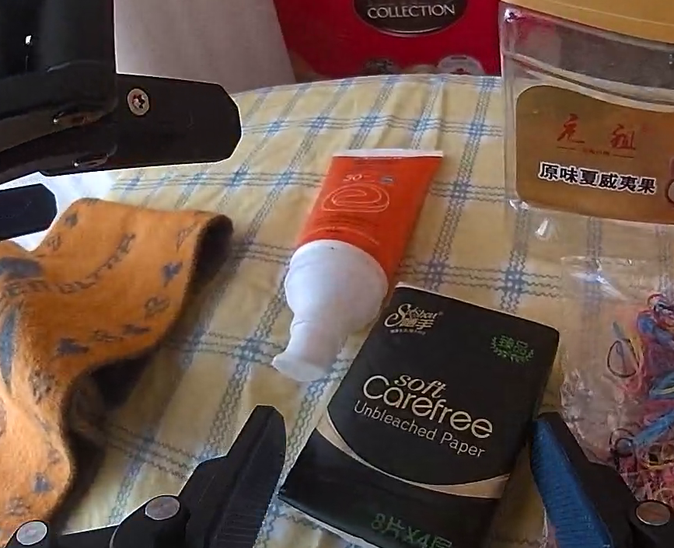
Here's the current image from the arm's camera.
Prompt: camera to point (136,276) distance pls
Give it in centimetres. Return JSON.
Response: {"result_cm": 20.6}

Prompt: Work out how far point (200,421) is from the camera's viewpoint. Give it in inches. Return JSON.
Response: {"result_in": 6.3}

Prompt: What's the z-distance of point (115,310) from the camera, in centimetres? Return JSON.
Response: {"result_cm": 19.3}

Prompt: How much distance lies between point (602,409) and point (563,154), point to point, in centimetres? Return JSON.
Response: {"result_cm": 7.8}

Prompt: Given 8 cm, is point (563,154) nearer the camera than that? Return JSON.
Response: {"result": false}

